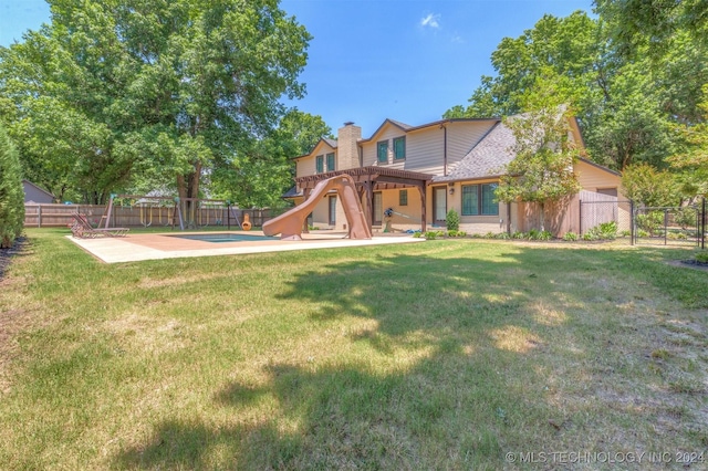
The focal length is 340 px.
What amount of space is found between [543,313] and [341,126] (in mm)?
19932

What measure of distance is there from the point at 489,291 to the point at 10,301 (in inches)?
250

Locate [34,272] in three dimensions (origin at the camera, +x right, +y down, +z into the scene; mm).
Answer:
(-5565, 646, 6016)

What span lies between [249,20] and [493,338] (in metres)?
21.7

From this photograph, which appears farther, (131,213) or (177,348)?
(131,213)

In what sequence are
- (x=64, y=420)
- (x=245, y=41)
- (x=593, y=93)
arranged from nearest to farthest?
(x=64, y=420), (x=245, y=41), (x=593, y=93)

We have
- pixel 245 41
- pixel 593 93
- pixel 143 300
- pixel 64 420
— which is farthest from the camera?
pixel 593 93

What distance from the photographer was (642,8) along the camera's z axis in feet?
21.0

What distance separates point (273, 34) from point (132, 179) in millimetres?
15352

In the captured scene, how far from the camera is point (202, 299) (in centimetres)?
456

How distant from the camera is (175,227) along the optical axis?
23.6 metres

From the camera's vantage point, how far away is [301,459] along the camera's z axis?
168cm

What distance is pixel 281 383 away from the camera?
7.84 feet

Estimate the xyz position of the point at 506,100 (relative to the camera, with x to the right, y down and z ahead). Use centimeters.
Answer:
(1294, -1153, 2934)

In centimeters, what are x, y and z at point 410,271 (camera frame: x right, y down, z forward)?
(108, 68, 655)

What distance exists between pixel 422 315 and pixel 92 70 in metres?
24.3

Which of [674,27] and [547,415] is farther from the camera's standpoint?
[674,27]

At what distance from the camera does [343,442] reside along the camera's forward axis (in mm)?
1808

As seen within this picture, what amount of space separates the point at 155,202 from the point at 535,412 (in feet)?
95.9

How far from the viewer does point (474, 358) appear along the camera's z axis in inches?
109

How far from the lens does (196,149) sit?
18.2m

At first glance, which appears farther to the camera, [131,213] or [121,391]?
[131,213]

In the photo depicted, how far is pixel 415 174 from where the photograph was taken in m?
16.5
